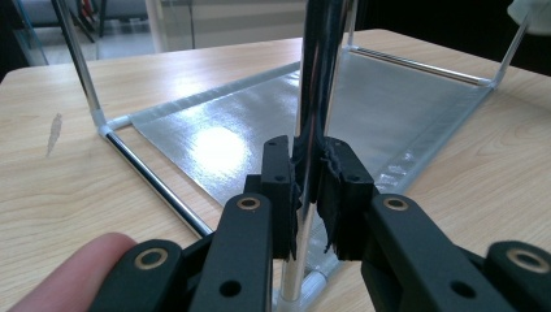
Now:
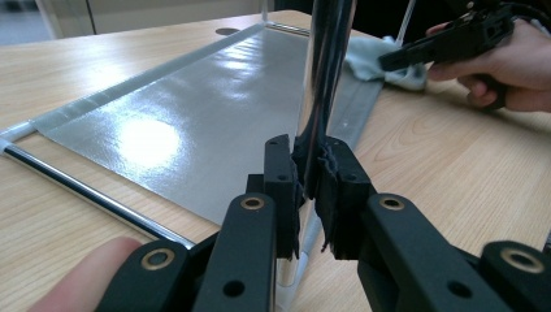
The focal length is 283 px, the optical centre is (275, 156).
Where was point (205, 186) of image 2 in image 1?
hidden
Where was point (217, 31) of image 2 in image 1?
hidden
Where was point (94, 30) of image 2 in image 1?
[193, 46]
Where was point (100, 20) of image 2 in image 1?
[199, 38]
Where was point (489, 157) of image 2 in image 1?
out of view
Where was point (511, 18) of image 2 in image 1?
out of view
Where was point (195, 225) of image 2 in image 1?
hidden
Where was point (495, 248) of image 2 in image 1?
on the gripper
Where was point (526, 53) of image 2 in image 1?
out of view
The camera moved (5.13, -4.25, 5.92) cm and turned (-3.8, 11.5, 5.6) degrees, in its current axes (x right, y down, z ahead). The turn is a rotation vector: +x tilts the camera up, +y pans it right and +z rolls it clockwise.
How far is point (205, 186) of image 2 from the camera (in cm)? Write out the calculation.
In image 1: hidden, so can't triangulate
Depth by eye ≈ 21.9 cm
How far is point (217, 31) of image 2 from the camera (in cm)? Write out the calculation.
In image 1: hidden, so can't triangulate
Depth by eye ≈ 52.1 cm
